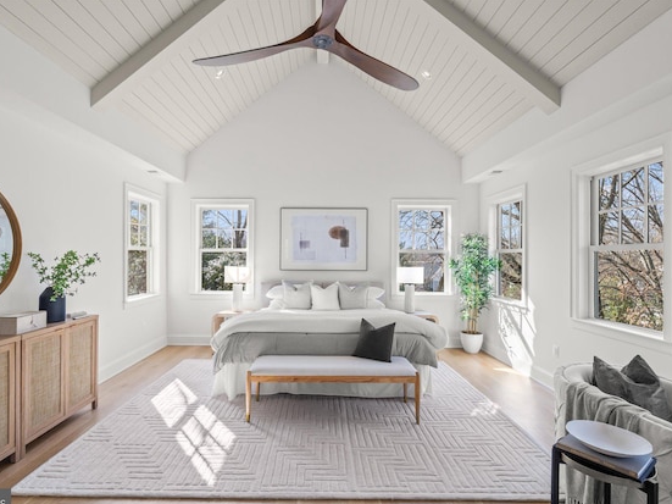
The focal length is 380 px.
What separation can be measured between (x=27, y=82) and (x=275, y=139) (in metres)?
3.42

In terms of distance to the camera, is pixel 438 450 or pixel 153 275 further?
pixel 153 275

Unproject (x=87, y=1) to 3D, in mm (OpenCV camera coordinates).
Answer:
(-1764, -1769, 2643)

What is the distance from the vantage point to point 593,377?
218 centimetres

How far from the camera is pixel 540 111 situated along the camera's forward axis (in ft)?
12.4

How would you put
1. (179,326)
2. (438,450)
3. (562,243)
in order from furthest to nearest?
(179,326) > (562,243) > (438,450)

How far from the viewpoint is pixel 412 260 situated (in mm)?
5973

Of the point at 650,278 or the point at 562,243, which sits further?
the point at 562,243

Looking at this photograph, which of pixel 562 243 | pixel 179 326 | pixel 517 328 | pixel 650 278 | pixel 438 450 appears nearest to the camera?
pixel 438 450

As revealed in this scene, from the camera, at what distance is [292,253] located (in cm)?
576

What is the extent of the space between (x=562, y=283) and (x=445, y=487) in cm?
258

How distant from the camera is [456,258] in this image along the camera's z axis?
19.3 feet

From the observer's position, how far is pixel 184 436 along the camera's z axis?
2.74m

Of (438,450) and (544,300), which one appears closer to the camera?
(438,450)

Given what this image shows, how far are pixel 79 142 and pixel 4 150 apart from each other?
3.00 feet

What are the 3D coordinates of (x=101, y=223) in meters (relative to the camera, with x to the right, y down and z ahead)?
(-2.56, -0.30, 4.06)

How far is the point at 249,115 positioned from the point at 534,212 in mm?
4105

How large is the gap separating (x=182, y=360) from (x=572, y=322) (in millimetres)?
4377

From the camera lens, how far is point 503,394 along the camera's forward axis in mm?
3814

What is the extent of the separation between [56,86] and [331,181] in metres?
3.61

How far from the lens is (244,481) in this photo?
2.22m

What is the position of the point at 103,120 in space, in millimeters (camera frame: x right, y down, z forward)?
(-2207, -1244, 3526)

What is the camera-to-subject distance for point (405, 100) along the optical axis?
5525 millimetres
